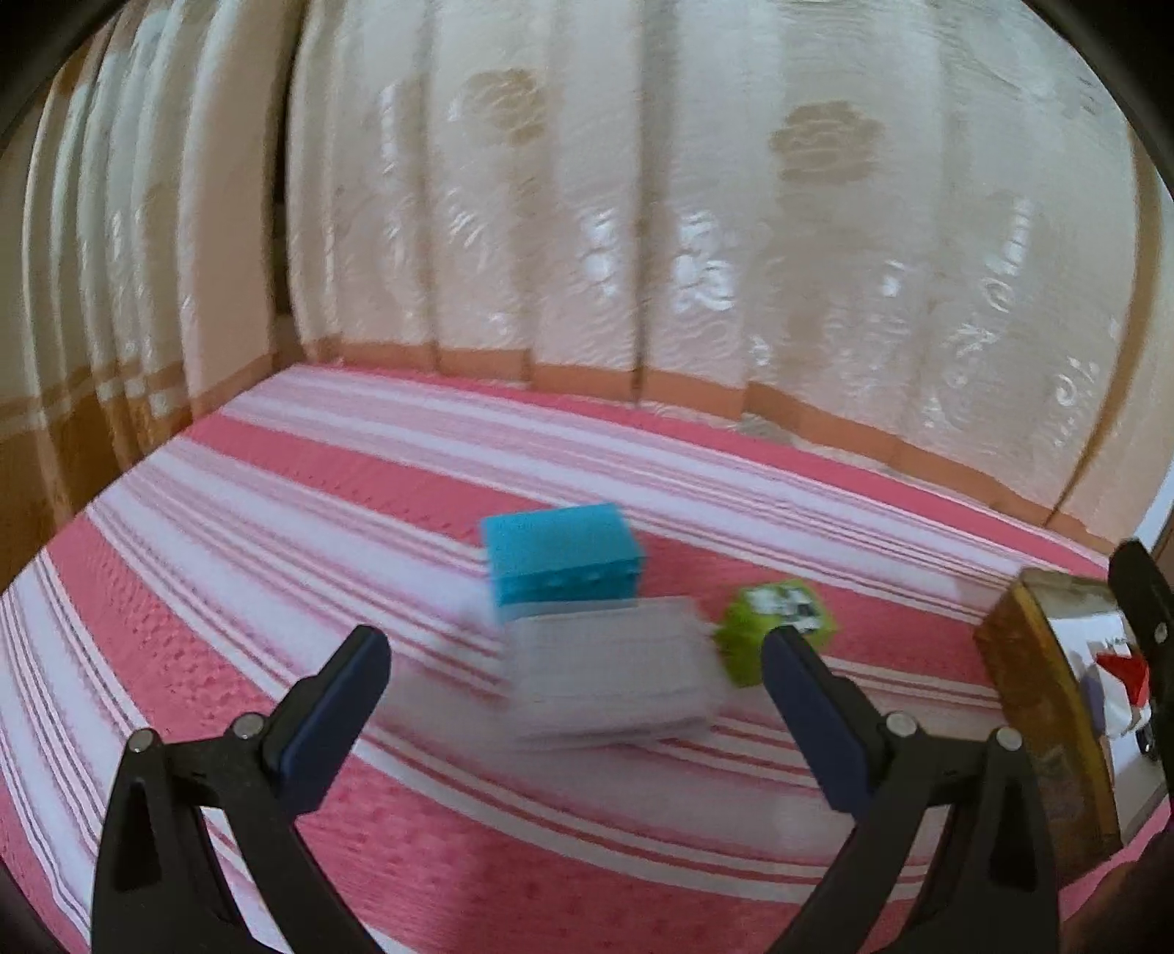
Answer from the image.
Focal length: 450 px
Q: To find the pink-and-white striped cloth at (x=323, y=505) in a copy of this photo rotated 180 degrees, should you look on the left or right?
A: Right
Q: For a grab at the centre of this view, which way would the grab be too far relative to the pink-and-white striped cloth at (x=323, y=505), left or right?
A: Right
